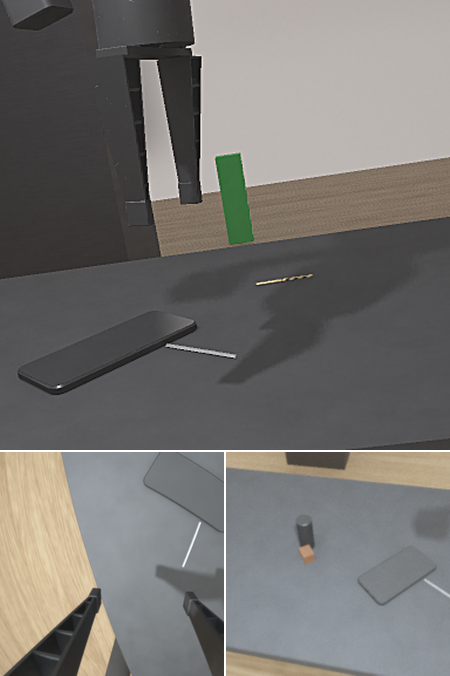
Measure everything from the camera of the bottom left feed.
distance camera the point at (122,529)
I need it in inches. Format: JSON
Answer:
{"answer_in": 11.3}
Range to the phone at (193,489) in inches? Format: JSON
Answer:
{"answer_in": 9.5}
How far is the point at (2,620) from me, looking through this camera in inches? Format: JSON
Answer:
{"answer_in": 53.2}
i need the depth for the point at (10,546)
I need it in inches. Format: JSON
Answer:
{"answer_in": 44.9}
